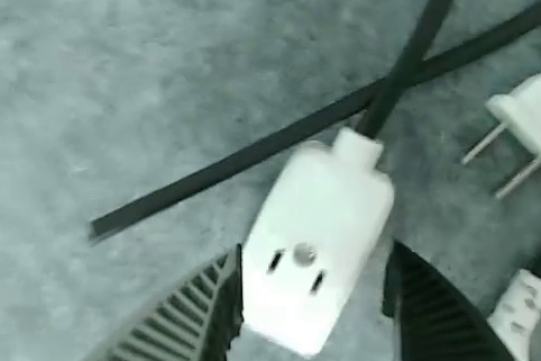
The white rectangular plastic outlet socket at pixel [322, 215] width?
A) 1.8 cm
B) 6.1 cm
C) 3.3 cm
C) 3.3 cm
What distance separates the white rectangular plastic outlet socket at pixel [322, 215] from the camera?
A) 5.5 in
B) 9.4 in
A) 5.5 in
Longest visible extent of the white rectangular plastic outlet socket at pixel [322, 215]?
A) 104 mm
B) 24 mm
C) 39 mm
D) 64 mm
D) 64 mm
